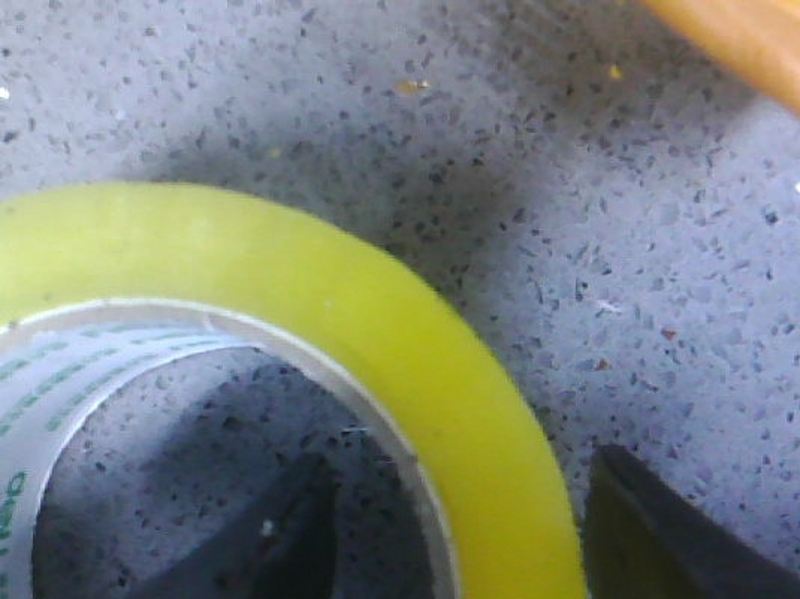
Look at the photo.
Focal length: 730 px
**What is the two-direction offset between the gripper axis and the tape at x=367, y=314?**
Left 1.0 cm; up 4.3 cm

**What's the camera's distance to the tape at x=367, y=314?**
8.7 cm

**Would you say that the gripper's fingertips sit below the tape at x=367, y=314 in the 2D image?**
Yes

